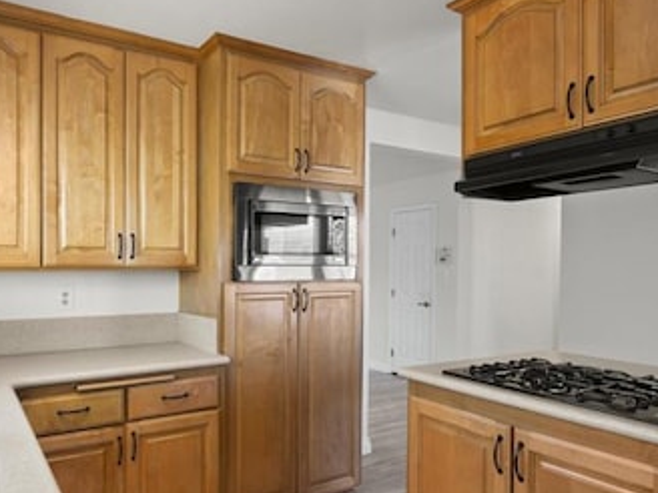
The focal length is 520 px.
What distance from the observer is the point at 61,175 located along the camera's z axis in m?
2.27

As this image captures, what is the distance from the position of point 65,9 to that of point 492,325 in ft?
15.4

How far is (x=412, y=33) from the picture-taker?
2.67 m

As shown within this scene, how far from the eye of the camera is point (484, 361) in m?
2.21

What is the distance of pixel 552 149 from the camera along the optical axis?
1.90 m

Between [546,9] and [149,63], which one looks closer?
[546,9]

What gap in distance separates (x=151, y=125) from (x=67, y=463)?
1.62 m

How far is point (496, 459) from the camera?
5.61 ft

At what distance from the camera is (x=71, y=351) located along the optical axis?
2.48 m

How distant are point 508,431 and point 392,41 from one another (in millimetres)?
1946

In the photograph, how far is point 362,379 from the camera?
10.5ft

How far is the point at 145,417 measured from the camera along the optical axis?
7.06 feet

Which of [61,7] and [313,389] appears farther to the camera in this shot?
[313,389]

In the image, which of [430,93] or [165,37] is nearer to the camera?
[165,37]

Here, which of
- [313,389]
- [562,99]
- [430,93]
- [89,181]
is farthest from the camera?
[430,93]

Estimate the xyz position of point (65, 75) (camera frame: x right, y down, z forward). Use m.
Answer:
(-1.23, -0.79, 2.30)

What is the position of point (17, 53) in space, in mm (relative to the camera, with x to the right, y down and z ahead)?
(-1393, -857, 2182)

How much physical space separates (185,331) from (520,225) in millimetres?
4167

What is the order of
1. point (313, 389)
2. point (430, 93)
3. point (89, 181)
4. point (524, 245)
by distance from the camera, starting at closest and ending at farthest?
point (89, 181) → point (313, 389) → point (430, 93) → point (524, 245)

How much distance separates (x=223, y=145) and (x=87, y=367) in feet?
4.04

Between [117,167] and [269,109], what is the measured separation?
831mm

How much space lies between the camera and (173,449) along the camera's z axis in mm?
2232

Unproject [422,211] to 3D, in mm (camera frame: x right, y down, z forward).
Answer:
(1021, -386, 6216)
